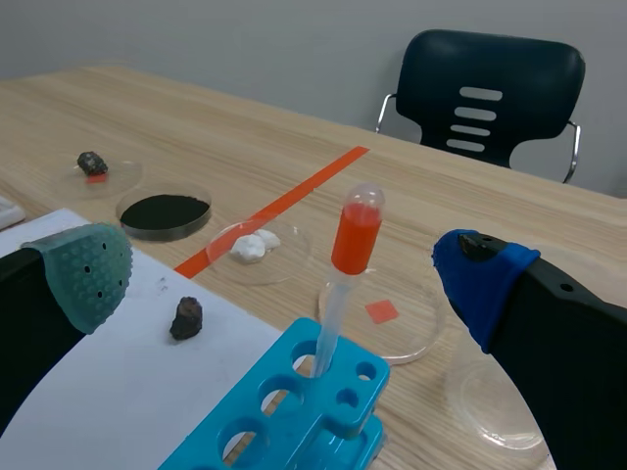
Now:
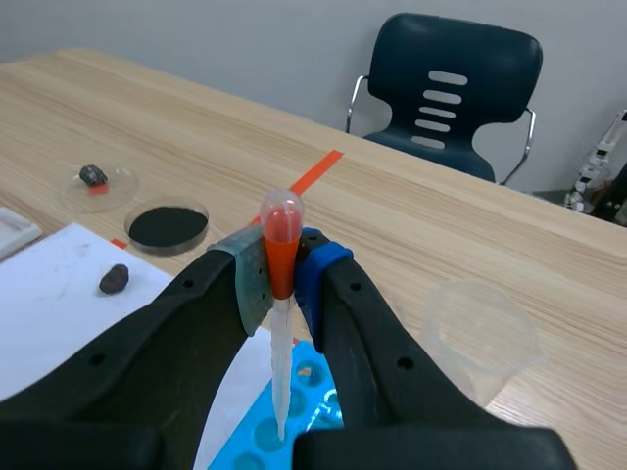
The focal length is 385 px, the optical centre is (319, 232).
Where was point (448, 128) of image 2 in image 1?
[482, 147]
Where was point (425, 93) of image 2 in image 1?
[457, 110]
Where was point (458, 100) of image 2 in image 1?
[493, 116]
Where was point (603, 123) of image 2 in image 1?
out of view
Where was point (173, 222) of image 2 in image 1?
[172, 209]
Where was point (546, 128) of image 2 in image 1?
[591, 147]
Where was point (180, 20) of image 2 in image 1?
[209, 46]
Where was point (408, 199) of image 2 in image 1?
[444, 192]
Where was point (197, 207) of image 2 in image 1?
[201, 195]
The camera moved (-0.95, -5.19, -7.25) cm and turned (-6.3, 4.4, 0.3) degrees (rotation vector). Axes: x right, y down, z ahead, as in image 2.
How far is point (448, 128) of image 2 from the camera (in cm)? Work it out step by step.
Same point in image 1: (482, 147)
Lens distortion: small
Corrected for the turn = (482, 147) rotated by (6.3, -4.4, -0.3) degrees = (452, 104)
Disparity in y = 104 − 128 = -24 px
Pixels from centre = 104 − 232 = -128 px
Depth = (focal length × move down − pixels from centre × move ahead) ÷ disparity = (385 × (-5.19) − (-128) × (-7.25)) ÷ (-24) = (-1998.15 − 928) ÷ (-24) = -2926.15 ÷ (-24) = 121.9 cm
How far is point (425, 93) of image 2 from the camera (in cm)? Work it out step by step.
Same point in image 1: (457, 110)
Lens distortion: small
Corrected for the turn = (457, 110) rotated by (6.3, -4.4, -0.3) degrees = (429, 65)
Disparity in y = 65 − 93 = -28 px
Pixels from centre = 65 − 232 = -167 px
Depth = (focal length × move down − pixels from centre × move ahead) ÷ disparity = (385 × (-5.19) − (-167) × (-7.25)) ÷ (-28) = (-1998.15 − 1210.75) ÷ (-28) = -3208.9 ÷ (-28) = 114.6 cm
